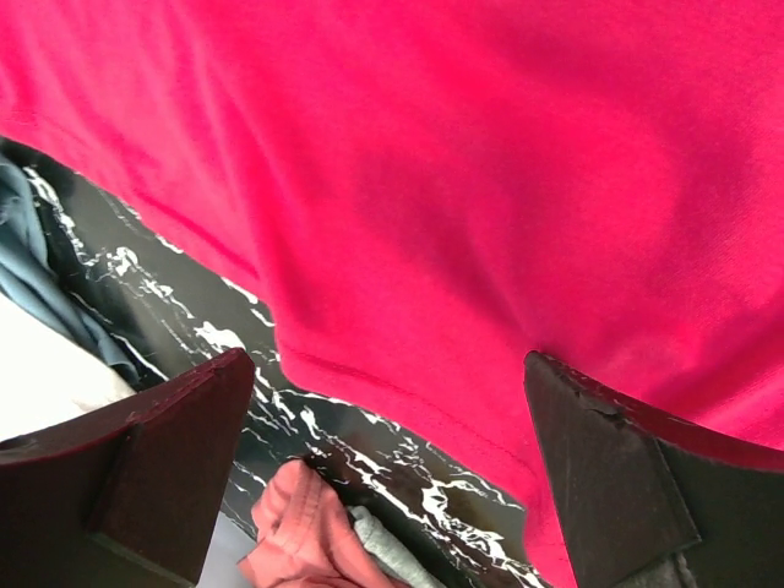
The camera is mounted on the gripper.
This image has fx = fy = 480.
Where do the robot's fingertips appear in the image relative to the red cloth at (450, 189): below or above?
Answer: The robot's fingertips appear below the red cloth at (450, 189) in the image.
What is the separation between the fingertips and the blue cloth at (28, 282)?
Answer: Estimated at 30.3 cm.
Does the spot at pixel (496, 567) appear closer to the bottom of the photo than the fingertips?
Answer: Yes.
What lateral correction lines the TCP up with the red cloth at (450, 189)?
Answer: Around 1.8 cm right.
